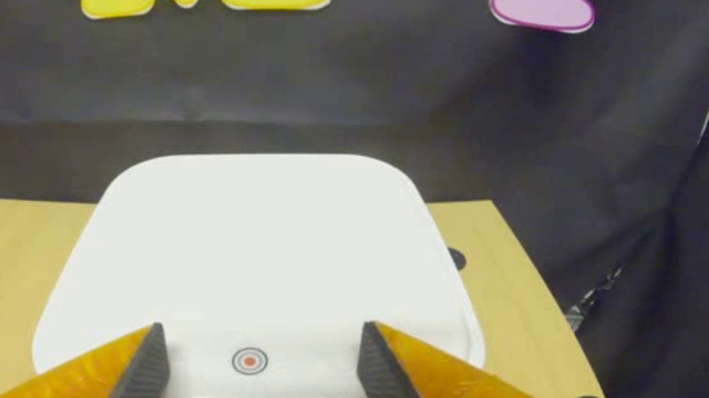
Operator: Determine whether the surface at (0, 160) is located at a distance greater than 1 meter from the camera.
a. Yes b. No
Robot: b
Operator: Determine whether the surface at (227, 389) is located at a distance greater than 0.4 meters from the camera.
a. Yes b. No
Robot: b
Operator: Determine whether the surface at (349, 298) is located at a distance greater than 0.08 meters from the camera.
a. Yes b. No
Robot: a
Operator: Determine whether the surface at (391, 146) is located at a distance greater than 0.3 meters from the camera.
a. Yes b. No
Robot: a
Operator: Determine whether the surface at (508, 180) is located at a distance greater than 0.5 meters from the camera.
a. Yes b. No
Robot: a
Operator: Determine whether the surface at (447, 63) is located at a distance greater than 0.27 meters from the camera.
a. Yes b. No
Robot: a
